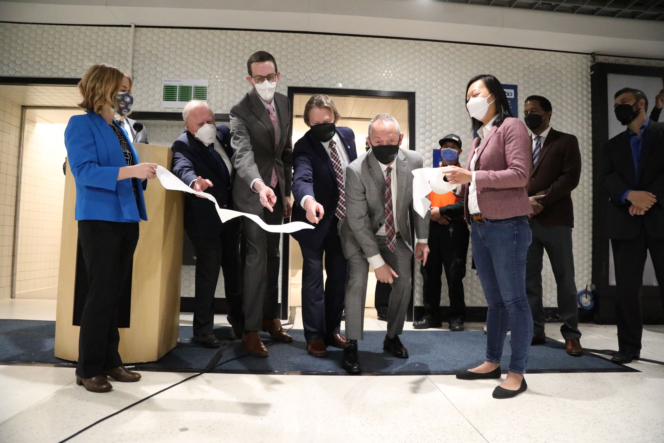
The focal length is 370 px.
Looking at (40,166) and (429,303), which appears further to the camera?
(40,166)

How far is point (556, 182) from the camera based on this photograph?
2650 millimetres

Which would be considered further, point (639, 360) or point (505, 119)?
point (639, 360)

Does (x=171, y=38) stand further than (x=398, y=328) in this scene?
Yes

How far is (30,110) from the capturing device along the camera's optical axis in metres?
4.64

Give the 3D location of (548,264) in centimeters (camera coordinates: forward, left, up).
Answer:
(398, -232, -46)

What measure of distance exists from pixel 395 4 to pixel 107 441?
3926 millimetres

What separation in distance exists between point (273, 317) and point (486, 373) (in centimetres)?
149

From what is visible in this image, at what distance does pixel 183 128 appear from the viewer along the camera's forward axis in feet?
13.1

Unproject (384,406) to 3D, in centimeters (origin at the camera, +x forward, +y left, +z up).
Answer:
(160, -23, -80)

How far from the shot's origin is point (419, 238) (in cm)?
227

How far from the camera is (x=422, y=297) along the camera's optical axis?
3803mm

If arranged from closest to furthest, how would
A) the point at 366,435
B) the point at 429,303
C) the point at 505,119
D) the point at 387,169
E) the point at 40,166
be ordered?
the point at 366,435 → the point at 505,119 → the point at 387,169 → the point at 429,303 → the point at 40,166

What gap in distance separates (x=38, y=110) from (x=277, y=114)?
157 inches

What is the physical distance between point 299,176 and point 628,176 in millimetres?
2146

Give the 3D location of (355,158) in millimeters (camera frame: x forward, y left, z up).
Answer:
(2633, -164, 444)

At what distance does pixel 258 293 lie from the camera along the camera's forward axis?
7.67ft

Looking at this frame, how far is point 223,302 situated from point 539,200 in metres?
3.01

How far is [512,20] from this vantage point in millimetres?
3723

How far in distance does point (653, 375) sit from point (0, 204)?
6141mm

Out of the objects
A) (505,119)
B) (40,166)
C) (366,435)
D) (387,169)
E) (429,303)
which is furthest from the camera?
(40,166)

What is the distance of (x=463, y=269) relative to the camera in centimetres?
347

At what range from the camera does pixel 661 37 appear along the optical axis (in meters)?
3.72
